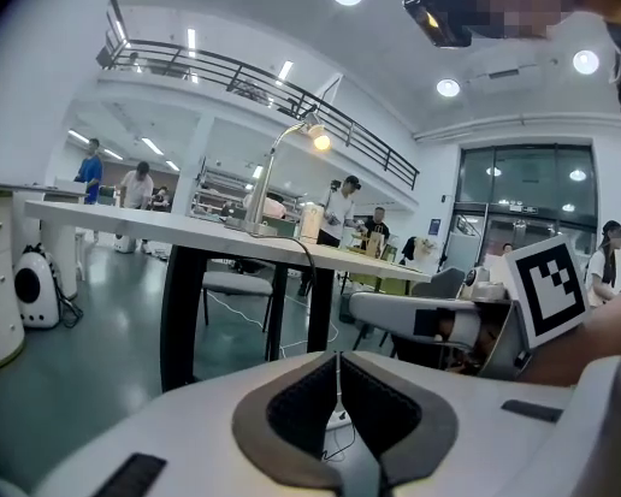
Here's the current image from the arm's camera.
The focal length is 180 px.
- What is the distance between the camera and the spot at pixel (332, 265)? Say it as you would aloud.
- twenty-four centimetres
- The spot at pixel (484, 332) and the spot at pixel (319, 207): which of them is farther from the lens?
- the spot at pixel (319, 207)
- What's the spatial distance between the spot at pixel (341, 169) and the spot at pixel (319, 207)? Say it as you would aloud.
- three hundred seventeen centimetres
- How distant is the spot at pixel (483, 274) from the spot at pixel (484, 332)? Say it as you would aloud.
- six centimetres
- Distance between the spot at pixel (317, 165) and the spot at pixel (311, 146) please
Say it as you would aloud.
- fifty-seven centimetres
